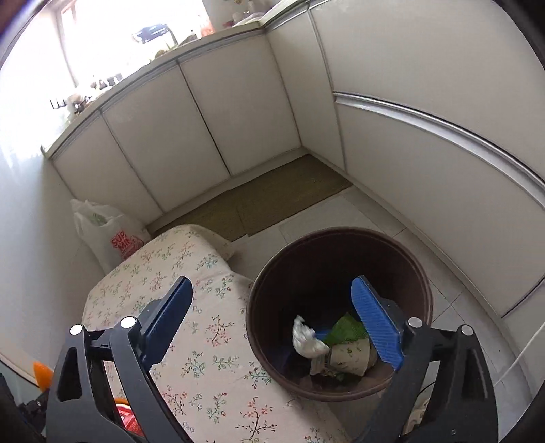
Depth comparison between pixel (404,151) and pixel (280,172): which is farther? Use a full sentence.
When pixel (404,151) and pixel (280,172) are compared by camera distance, the farther is pixel (280,172).
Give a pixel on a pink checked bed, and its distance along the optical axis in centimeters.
This photo doesn't show any pink checked bed.
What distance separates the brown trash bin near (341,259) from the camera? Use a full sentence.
The image puts the brown trash bin near (341,259) at a depth of 35.5 cm.
